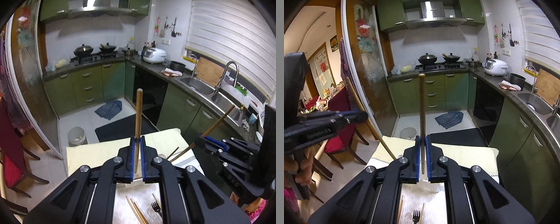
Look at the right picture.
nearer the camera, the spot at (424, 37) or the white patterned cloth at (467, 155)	the white patterned cloth at (467, 155)
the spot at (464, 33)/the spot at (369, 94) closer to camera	the spot at (369, 94)
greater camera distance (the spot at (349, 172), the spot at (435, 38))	the spot at (435, 38)
